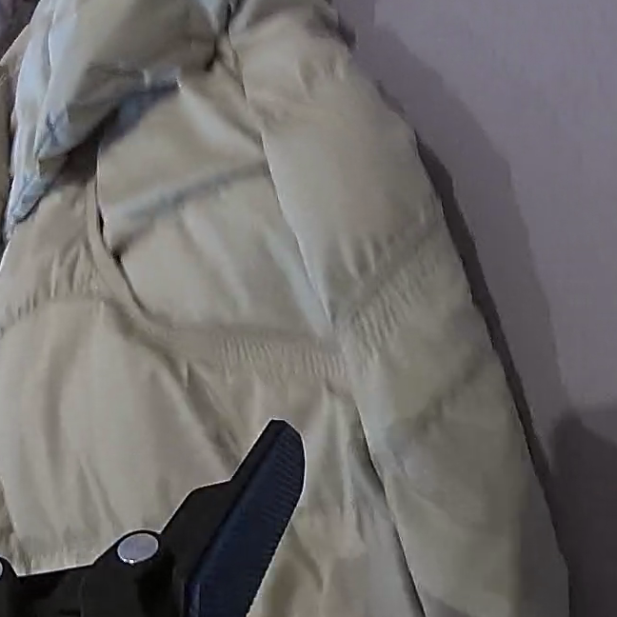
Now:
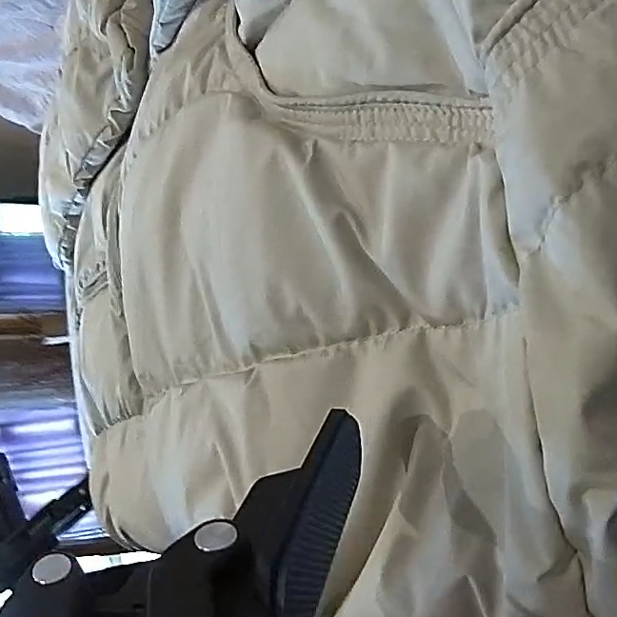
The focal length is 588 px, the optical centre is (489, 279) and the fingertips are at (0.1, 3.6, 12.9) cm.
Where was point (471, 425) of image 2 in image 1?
[346, 585]
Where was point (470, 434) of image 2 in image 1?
[346, 592]
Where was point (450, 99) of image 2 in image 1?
[305, 346]
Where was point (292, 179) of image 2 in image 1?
[172, 395]
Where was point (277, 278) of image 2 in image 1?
[166, 478]
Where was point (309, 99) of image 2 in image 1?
[181, 327]
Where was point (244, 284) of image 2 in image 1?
[133, 481]
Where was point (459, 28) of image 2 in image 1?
[310, 289]
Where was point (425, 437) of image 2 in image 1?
[303, 596]
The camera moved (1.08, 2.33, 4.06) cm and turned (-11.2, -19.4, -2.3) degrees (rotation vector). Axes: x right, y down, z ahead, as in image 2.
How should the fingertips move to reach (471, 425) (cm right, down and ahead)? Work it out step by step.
In image 1: (346, 585)
Lens distortion: too large to triangulate
Depth by eye ≈ 11.5 cm
Right of the camera = (x - centre x) * depth / focal length = (471 - 489) * 11.5 / 588 = -0.4 cm
Down from the camera = (y - centre y) * depth / focal length = (425 - 279) * 11.5 / 588 = 2.9 cm
Offset = (right, down, depth) - fingertips = (-0.4, 2.9, 11.5) - (0.1, 3.6, 12.9) = (-0.5, -0.7, -1.4) cm
Is that point where the fingertips would close? maybe
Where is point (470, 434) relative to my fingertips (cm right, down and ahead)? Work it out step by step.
In image 1: (346, 592)
Lens distortion: too large to triangulate
Depth by eye ≈ 11.4 cm
Right of the camera = (x - centre x) * depth / focal length = (470 - 489) * 11.4 / 588 = -0.4 cm
Down from the camera = (y - centre y) * depth / focal length = (434 - 279) * 11.4 / 588 = 3.0 cm
Offset = (right, down, depth) - fingertips = (-0.4, 3.0, 11.4) - (0.1, 3.6, 12.9) = (-0.5, -0.6, -1.5) cm
Is that point where the fingertips would close? yes
